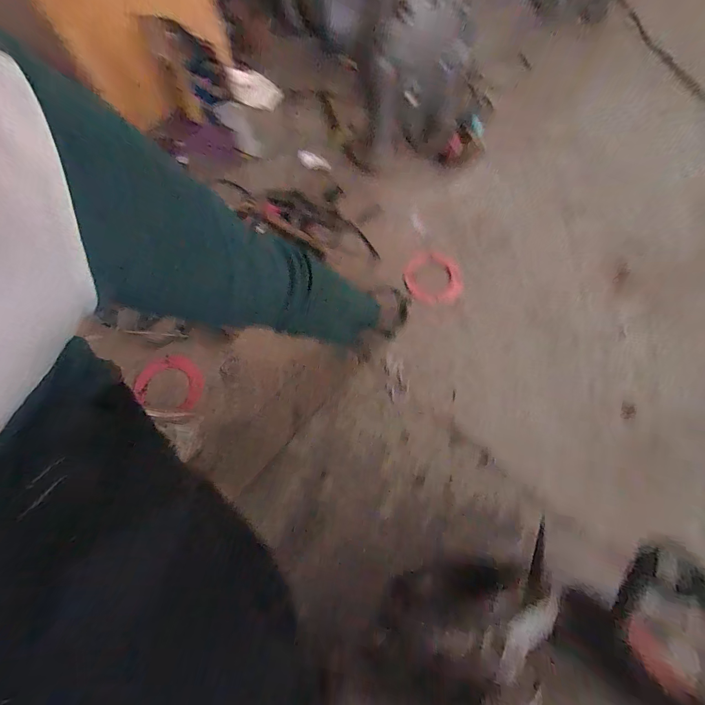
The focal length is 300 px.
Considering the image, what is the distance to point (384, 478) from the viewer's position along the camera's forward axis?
644mm

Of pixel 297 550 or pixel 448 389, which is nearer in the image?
pixel 297 550

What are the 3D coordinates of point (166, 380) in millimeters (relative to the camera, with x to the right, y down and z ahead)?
(-438, 67, 713)

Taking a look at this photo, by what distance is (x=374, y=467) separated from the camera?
66.1 cm

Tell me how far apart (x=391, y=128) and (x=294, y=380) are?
2.783ft

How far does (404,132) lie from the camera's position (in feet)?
3.14

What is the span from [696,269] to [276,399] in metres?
1.10

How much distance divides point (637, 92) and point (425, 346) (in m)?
1.20

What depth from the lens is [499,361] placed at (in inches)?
29.25

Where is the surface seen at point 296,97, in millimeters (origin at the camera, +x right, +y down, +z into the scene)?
(-180, -823, 974)

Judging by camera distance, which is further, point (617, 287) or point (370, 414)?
point (617, 287)

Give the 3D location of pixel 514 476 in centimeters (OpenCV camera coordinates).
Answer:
(37.0, 28.3, 68.9)

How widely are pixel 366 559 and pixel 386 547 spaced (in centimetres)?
4.6

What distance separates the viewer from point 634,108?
1028 millimetres

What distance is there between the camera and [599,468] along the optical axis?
67.4 centimetres

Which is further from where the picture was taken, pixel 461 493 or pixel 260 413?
pixel 260 413

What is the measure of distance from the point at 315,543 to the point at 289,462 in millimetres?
173

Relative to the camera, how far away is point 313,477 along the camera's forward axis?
64.7 centimetres

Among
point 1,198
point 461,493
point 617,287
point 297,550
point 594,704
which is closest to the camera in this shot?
point 1,198

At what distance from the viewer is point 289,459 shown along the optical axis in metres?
0.67

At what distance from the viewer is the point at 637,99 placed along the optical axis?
104.9 centimetres

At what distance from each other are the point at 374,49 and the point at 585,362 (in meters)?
0.97

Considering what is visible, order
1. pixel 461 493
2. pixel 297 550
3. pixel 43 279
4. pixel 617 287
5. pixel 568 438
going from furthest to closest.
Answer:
1. pixel 617 287
2. pixel 568 438
3. pixel 461 493
4. pixel 297 550
5. pixel 43 279
